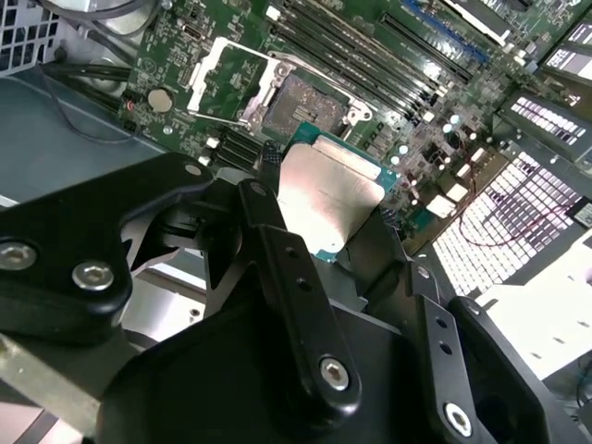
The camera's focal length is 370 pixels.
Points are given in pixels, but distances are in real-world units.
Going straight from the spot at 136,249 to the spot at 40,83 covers 11.9 inches.
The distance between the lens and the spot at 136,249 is 3.6 inches.
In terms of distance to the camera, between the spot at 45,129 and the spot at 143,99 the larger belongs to the spot at 143,99.
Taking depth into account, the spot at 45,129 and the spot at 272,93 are 6.9 inches apart.
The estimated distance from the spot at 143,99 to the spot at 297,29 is 5.6 inches.
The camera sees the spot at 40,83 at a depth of 12.0 inches.
